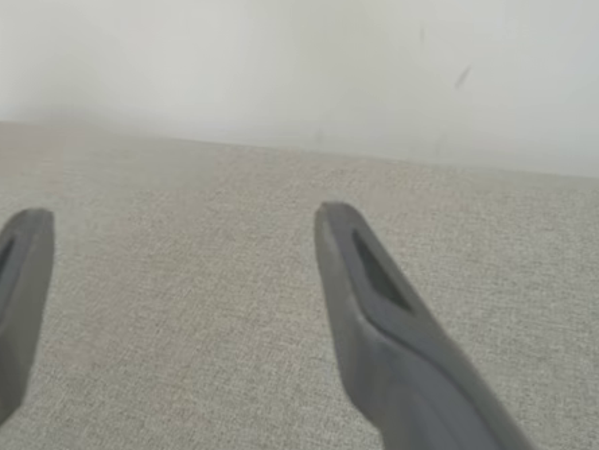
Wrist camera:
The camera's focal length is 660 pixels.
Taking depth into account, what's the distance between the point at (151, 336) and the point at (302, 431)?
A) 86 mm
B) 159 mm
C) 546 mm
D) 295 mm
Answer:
A) 86 mm
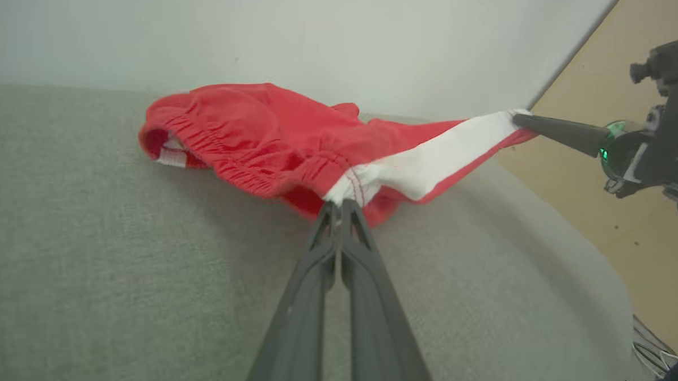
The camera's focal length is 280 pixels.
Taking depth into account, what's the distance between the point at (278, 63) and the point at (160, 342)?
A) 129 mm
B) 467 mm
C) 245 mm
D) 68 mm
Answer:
B) 467 mm
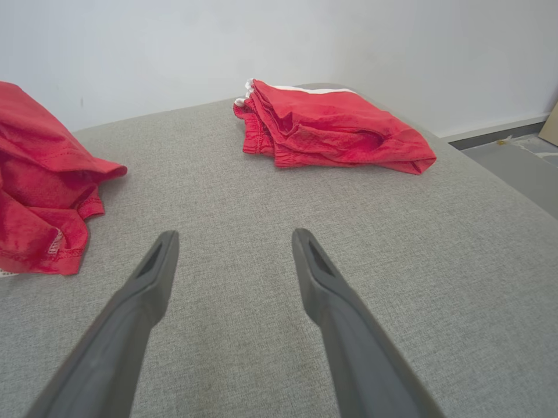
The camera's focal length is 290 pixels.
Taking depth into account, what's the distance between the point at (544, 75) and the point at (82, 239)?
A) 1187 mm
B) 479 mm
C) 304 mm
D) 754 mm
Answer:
A) 1187 mm
